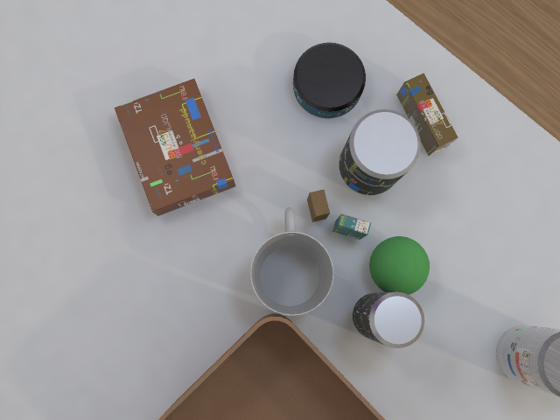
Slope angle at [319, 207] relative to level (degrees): 0
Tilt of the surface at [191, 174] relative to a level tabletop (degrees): 0
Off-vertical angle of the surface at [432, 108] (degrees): 90
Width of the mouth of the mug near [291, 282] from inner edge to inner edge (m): 0.083
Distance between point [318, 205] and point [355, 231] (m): 0.050
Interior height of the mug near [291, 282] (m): 0.088
